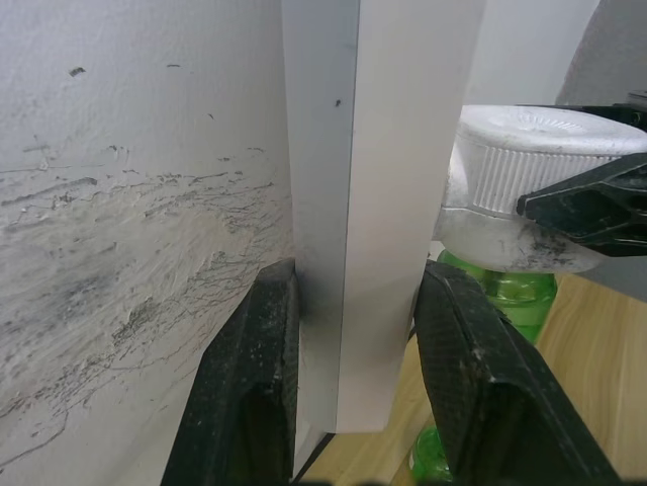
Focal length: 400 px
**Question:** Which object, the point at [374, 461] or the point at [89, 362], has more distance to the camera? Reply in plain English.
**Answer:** My answer is the point at [374, 461].

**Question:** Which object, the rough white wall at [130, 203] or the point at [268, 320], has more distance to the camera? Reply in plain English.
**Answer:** My answer is the rough white wall at [130, 203].

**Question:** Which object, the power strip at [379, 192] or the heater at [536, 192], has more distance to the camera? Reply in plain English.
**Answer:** My answer is the heater.

